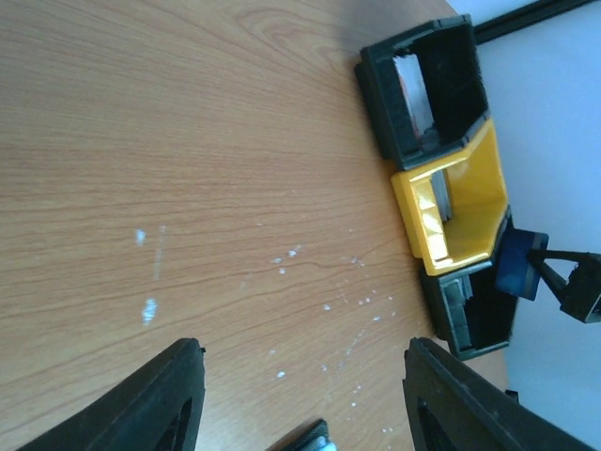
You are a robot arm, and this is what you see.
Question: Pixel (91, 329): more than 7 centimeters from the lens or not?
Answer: yes

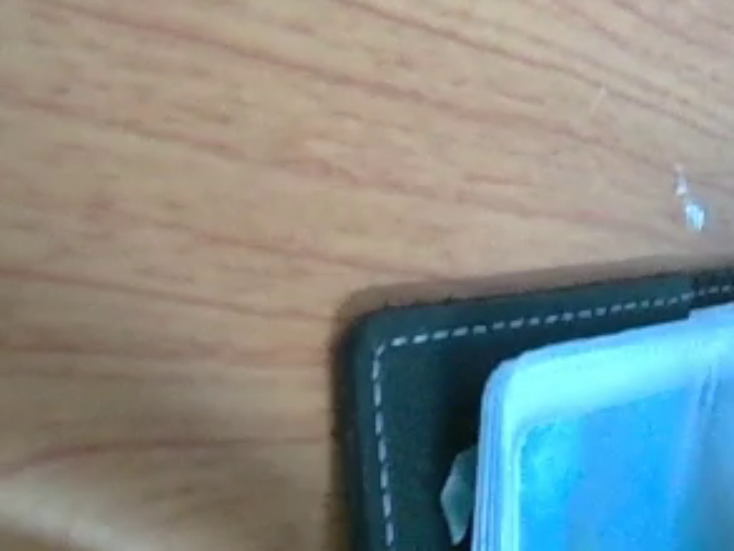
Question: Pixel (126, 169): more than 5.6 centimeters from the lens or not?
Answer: yes

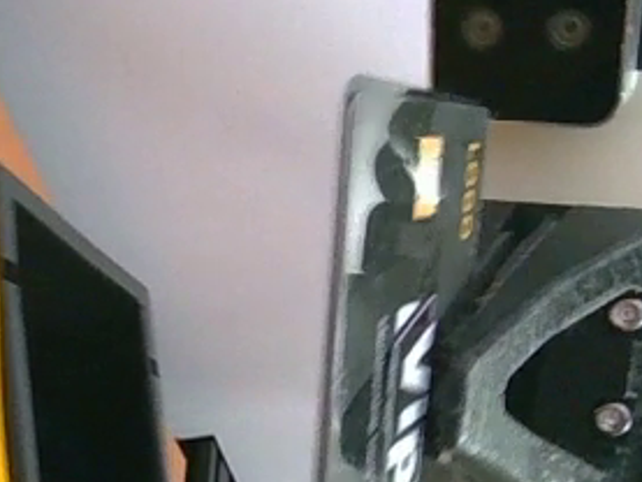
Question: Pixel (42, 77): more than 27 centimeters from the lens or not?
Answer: yes

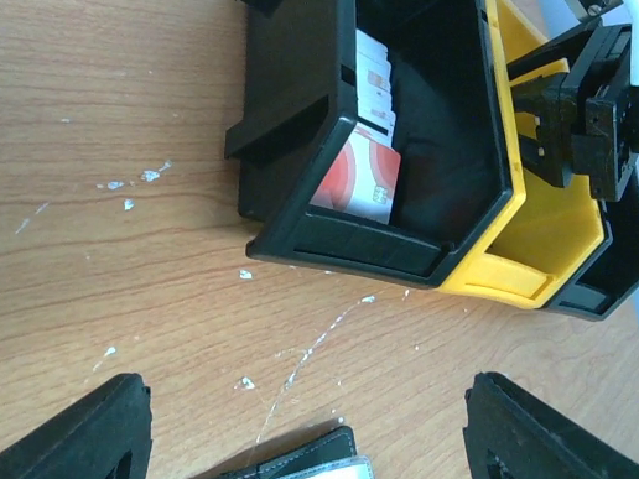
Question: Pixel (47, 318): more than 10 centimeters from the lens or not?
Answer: yes

